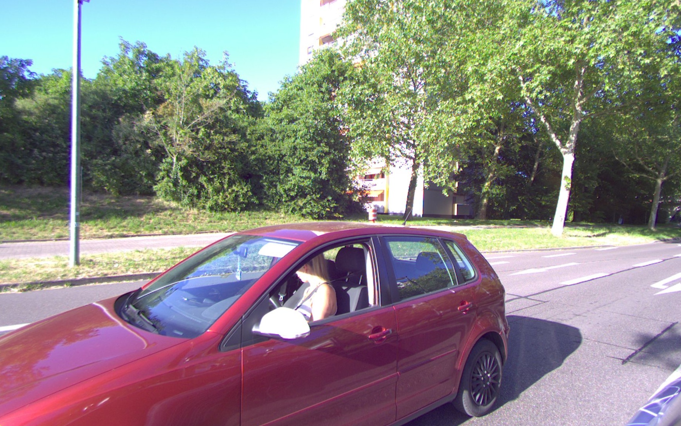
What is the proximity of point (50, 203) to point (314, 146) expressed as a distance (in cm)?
1290

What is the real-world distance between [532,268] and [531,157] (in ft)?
118

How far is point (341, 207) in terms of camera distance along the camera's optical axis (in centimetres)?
2375

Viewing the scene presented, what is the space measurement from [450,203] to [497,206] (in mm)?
11371

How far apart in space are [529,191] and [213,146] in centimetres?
3309

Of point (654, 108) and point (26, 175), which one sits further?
point (654, 108)

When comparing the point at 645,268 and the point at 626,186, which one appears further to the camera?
the point at 626,186

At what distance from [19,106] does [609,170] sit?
56202 millimetres

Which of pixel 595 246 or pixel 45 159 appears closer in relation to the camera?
pixel 45 159

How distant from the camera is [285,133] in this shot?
23172 millimetres

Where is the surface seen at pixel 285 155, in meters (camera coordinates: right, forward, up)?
(-3.23, 22.67, 3.22)

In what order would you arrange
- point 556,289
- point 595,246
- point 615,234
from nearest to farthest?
1. point 556,289
2. point 595,246
3. point 615,234

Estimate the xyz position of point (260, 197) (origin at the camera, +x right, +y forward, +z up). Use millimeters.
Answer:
(-4537, 22040, 825)

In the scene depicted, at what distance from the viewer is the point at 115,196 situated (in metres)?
18.4

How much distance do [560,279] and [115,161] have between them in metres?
19.2

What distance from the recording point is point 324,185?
77.6ft

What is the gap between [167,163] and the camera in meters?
19.3

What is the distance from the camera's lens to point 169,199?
19172mm

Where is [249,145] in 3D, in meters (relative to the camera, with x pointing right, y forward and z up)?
(-5.20, 22.07, 3.70)

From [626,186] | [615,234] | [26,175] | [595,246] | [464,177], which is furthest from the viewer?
[626,186]

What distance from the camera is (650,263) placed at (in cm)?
1304

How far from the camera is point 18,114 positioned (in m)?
17.5

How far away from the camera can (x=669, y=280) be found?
31.8ft
